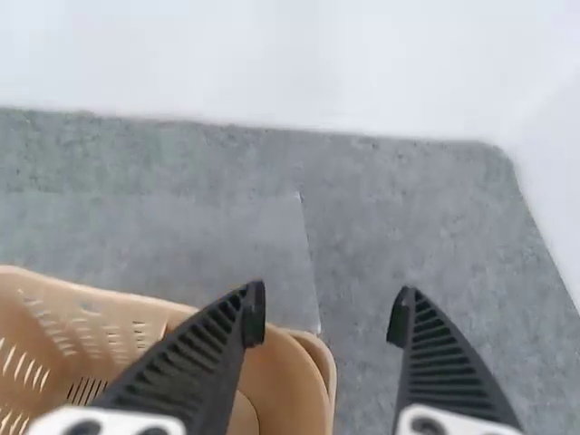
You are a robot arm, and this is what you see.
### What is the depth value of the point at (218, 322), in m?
0.110 m

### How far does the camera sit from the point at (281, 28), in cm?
34.6 cm

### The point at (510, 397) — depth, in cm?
37.5 cm

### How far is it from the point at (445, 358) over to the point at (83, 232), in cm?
31.9 cm

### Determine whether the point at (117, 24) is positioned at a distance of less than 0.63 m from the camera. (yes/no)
yes

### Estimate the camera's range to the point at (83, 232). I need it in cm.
33.5 cm

